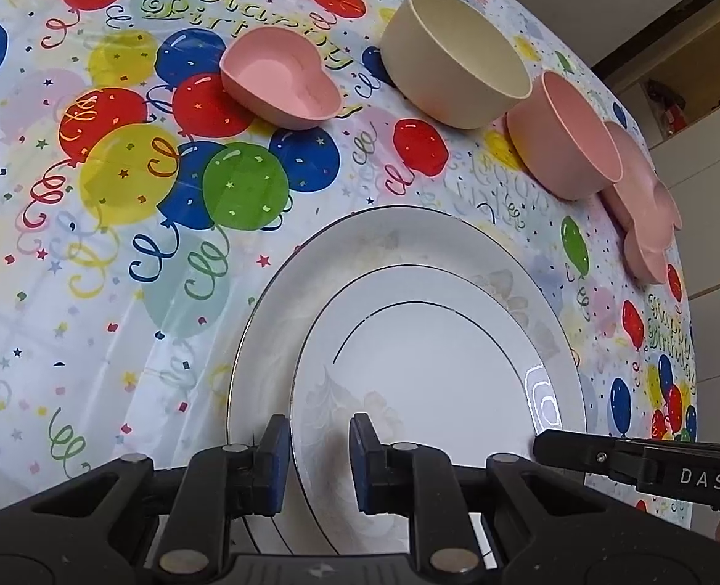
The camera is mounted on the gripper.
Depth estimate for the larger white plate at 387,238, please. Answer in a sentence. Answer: Its depth is about 20.5 cm.
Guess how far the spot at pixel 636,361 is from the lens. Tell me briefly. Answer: Looks like 36.8 cm.
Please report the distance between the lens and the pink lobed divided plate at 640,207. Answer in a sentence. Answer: It's 49.4 cm away.
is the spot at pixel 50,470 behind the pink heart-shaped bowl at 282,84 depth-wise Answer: No.
